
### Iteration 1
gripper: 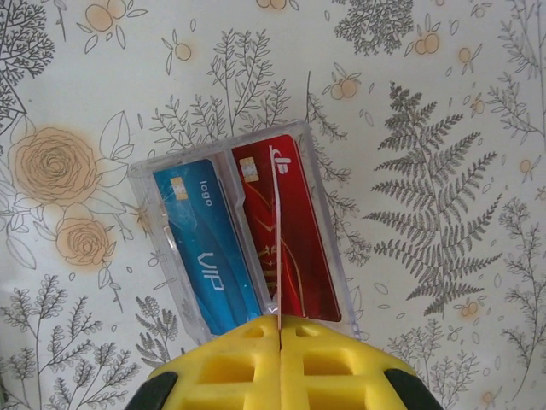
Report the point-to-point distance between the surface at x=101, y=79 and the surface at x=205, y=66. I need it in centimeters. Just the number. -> 5.3
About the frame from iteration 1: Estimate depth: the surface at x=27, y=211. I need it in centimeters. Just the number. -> 17.1

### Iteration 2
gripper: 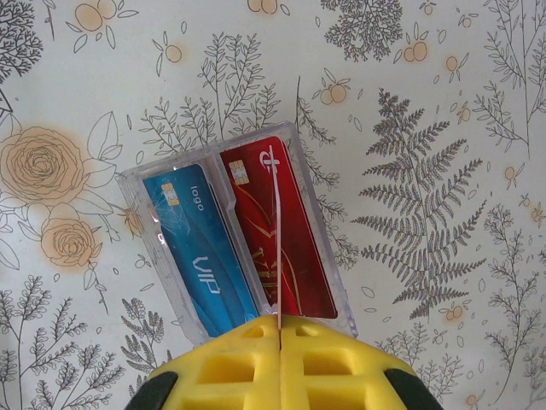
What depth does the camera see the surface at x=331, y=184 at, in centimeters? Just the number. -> 20.4
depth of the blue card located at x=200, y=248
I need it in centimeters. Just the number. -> 14.9
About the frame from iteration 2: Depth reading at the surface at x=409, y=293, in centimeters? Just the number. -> 23.0
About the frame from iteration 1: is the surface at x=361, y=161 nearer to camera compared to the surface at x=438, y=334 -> Yep.

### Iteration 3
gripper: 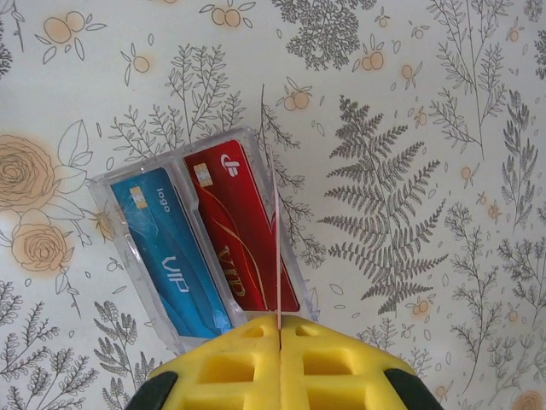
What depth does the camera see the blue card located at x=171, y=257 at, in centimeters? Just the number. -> 15.6
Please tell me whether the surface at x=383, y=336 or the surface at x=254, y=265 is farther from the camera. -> surface at x=383, y=336
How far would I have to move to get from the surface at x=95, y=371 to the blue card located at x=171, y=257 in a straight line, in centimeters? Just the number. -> 10.3
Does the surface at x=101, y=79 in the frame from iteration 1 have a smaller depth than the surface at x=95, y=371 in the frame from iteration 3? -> Yep.
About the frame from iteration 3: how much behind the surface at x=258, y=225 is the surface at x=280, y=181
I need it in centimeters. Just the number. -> 7.2
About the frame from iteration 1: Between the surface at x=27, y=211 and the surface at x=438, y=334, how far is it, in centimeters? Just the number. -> 26.9
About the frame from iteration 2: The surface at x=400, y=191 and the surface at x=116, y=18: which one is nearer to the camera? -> surface at x=116, y=18
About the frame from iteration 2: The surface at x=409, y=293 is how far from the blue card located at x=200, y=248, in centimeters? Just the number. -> 15.5
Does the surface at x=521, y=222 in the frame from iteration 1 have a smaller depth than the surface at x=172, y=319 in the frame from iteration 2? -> Nope.
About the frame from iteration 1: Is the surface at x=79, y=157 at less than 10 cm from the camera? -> Nope.
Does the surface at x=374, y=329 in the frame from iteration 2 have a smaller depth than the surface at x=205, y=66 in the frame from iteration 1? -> Nope.
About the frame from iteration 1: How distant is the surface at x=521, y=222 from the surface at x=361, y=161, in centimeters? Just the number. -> 13.3
